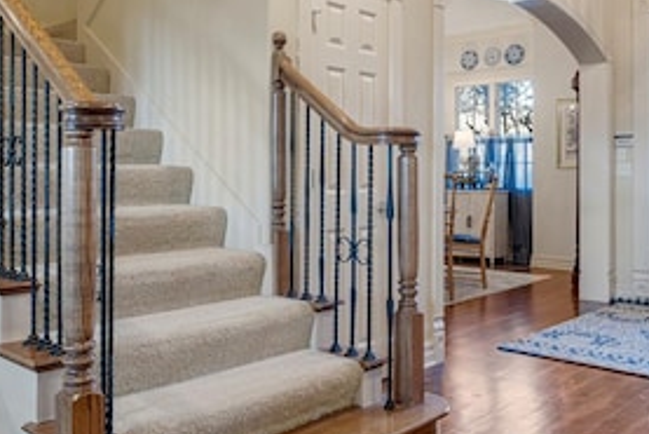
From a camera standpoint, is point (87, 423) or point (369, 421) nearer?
point (87, 423)

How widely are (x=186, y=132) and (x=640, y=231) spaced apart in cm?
453

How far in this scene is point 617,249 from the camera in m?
6.55

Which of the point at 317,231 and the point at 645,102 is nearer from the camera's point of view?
the point at 317,231

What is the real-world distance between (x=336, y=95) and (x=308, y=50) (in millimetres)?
311

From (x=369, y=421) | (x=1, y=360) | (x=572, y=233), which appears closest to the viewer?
(x=1, y=360)

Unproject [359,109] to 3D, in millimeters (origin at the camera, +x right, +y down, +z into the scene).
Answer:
(178, -576, 3741)

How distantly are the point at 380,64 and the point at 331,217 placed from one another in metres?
0.93

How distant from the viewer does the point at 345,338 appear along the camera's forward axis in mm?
3585

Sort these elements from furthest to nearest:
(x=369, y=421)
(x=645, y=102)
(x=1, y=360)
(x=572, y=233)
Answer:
1. (x=572, y=233)
2. (x=645, y=102)
3. (x=369, y=421)
4. (x=1, y=360)

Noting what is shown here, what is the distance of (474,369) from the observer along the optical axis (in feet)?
13.8

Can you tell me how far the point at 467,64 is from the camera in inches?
389

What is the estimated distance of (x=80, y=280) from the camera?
1844 mm

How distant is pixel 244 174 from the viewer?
3.32m

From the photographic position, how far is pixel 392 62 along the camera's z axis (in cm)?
391

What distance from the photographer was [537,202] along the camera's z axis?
29.5ft

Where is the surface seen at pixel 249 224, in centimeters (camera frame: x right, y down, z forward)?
(-36, 3, 331)

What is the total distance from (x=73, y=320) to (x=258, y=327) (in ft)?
3.43

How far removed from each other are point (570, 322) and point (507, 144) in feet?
14.3

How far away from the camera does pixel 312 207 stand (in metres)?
3.38

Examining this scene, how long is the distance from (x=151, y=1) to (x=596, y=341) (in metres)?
3.58

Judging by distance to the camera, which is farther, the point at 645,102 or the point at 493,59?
the point at 493,59

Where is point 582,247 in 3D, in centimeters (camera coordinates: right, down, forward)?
(231, 26, 659)
